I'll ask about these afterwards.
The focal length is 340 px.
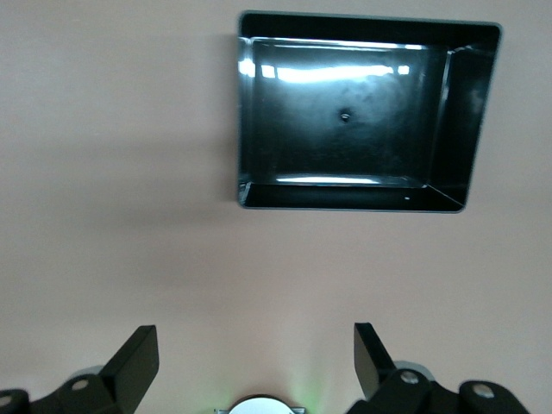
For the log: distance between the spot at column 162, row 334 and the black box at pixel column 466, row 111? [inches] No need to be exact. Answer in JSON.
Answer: {"answer_in": 25}
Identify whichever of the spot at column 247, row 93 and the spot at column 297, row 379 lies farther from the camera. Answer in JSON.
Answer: {"answer": "spot at column 297, row 379"}
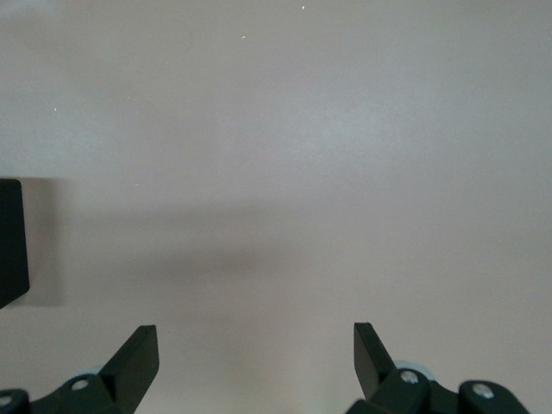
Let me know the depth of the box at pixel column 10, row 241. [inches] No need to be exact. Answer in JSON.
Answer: {"answer_in": 24}
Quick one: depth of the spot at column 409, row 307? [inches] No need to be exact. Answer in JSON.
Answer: {"answer_in": 25}
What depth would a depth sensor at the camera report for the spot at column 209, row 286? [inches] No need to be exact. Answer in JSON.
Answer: {"answer_in": 25}
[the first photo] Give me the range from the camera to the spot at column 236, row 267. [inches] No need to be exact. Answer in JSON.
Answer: {"answer_in": 23}
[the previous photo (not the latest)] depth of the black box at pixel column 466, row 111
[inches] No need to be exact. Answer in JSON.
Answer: {"answer_in": 19}
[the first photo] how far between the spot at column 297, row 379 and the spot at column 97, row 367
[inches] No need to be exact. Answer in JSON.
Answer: {"answer_in": 16}
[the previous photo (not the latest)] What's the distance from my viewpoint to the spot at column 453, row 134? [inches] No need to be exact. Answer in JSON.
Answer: {"answer_in": 20}
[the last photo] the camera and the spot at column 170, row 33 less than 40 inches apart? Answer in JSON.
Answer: {"answer": true}
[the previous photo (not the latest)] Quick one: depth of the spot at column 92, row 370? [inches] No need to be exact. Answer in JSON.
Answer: {"answer_in": 25}
